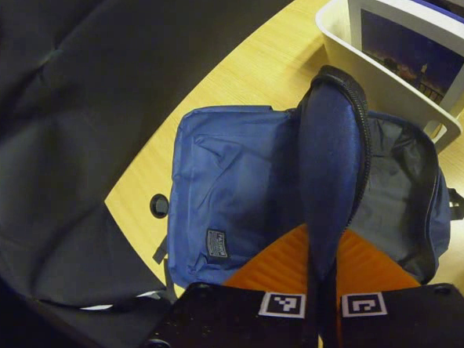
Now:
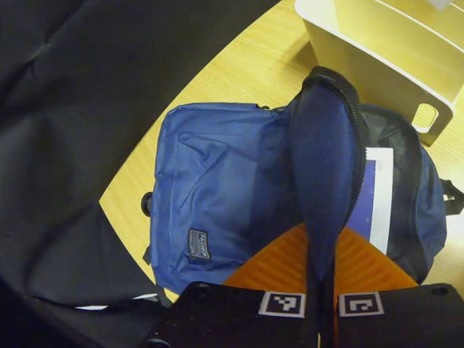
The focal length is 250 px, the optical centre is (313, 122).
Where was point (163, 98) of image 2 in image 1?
[171, 102]
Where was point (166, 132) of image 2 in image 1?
[182, 135]
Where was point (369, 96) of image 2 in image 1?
[379, 105]
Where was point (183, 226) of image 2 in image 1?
[201, 226]
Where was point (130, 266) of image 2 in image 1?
[138, 266]
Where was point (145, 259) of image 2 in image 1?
[155, 258]
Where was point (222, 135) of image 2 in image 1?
[237, 137]
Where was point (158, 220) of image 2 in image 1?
[176, 221]
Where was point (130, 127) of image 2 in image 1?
[139, 131]
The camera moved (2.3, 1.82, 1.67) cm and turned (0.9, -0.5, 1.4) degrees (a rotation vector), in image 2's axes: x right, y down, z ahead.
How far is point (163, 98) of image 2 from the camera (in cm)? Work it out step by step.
Same point in image 1: (171, 102)
Lens distortion: too large to triangulate
Estimated depth ≈ 45.9 cm
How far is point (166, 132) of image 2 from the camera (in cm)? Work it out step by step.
Same point in image 1: (182, 135)
Lens distortion: too large to triangulate
Estimated depth ≈ 33.5 cm
